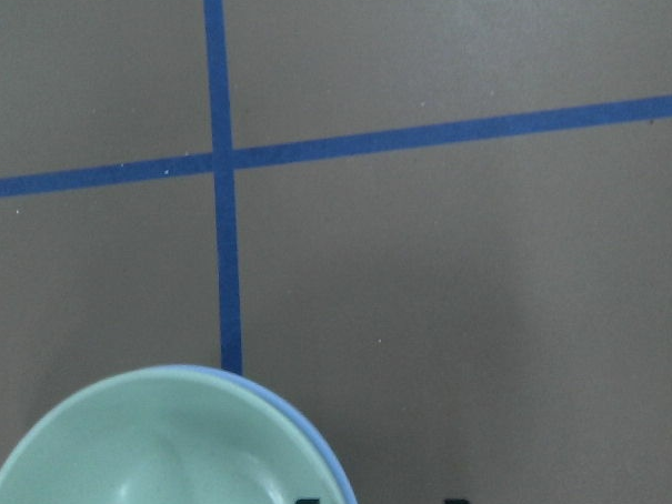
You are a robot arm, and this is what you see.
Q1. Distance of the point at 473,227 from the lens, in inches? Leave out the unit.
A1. 9.7

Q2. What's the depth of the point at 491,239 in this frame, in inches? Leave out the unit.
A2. 9.7

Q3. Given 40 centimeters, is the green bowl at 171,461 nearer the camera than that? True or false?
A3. true

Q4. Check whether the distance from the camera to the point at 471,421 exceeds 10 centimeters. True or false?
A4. true

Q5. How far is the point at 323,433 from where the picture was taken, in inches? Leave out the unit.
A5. 9.5

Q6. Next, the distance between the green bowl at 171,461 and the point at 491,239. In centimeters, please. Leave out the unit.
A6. 17.8

